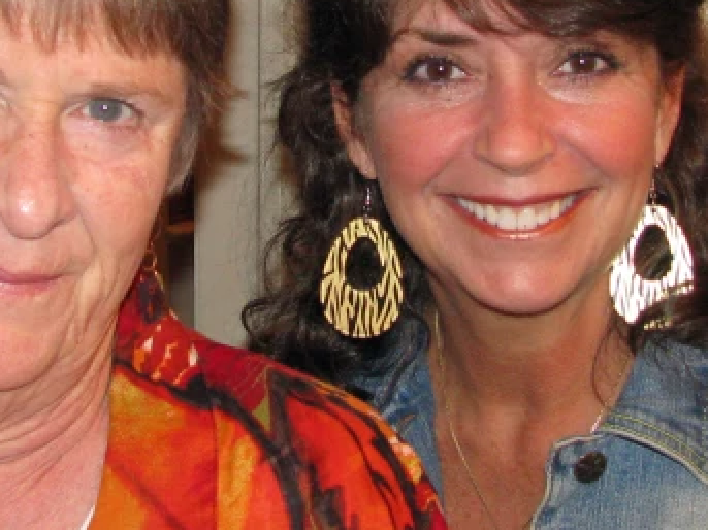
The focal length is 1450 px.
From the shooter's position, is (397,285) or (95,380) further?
(397,285)

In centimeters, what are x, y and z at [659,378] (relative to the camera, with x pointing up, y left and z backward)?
(-11, -30, -143)

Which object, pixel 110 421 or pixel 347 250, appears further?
pixel 347 250

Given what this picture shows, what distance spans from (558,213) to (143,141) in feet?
1.36

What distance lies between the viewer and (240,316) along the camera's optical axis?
5.71 ft

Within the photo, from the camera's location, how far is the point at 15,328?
110 cm

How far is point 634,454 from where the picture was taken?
141 centimetres

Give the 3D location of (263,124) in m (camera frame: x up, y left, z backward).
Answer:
(0.16, 0.11, -1.70)

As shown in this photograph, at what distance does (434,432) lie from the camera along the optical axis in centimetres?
152

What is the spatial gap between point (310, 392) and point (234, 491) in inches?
4.7

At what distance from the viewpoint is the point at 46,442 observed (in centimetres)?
121

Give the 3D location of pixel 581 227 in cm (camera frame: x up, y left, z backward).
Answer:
(3, -21, -134)

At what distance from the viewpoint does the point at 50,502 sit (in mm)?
1209

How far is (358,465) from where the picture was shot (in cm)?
120

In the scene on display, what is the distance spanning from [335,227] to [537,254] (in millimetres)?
285

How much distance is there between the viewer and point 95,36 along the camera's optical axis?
1061 mm

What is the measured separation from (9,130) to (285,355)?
586 mm

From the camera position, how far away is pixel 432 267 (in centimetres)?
139

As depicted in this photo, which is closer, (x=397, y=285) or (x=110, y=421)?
(x=110, y=421)

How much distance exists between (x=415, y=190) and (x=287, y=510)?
347mm

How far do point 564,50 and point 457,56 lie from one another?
9 centimetres
